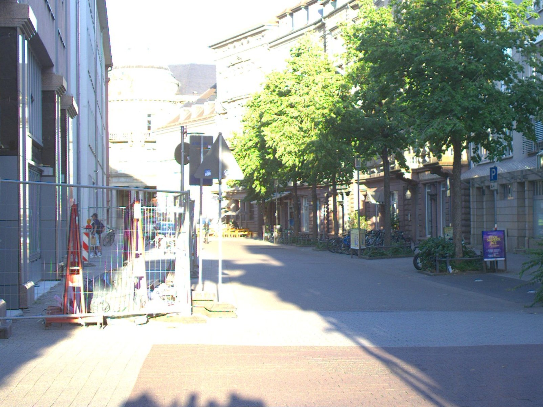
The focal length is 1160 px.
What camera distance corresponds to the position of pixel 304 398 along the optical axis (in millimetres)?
10297

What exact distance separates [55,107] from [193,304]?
1507 cm

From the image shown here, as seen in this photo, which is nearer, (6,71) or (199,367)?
(199,367)

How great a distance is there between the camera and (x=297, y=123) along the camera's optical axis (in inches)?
2499

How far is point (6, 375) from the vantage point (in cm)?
1172

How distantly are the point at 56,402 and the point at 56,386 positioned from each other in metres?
0.87

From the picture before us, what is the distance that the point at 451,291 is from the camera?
26835 mm

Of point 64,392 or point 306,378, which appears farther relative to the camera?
point 306,378

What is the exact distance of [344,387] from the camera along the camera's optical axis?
11.0 meters

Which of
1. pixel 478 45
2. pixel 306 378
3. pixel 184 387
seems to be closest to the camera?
pixel 184 387

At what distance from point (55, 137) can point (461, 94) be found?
39.0 ft

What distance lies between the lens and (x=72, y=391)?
10.8m

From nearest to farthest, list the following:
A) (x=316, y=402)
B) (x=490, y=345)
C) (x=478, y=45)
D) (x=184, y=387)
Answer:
(x=316, y=402) < (x=184, y=387) < (x=490, y=345) < (x=478, y=45)

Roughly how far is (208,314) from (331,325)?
2.26 meters

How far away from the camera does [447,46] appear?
34816 mm

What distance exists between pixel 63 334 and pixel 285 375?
4.65m

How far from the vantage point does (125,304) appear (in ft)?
57.1

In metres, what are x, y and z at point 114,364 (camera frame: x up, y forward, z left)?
(-1.71, 12.46, 1.68)

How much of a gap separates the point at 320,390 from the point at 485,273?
23.8 meters

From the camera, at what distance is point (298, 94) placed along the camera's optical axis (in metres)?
71.7

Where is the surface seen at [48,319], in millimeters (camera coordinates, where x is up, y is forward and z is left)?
(-1772, 17918, 3431)

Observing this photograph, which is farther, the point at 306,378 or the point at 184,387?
the point at 306,378

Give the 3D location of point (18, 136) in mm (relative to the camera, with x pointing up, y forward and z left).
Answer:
(1202, 21063, 4573)
